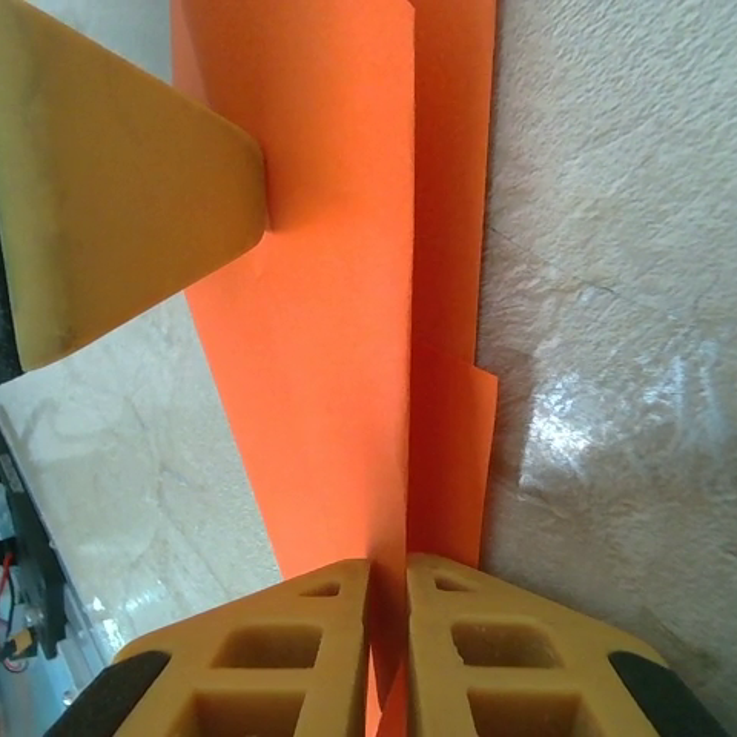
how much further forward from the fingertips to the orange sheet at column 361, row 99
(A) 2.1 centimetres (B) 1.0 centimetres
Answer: A
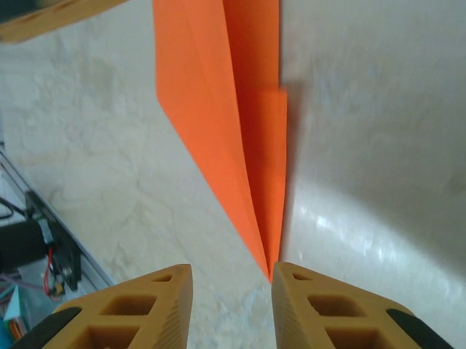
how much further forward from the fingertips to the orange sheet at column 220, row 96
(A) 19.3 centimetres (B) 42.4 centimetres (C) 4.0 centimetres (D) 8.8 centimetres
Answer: D
